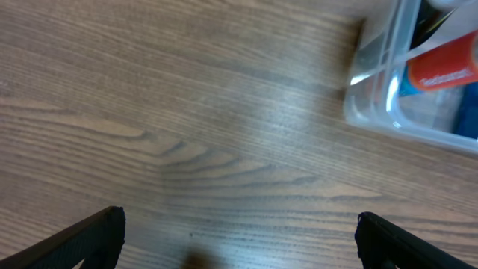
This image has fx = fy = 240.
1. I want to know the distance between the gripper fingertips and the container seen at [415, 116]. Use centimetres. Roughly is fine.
Around 24 cm, I'd say.
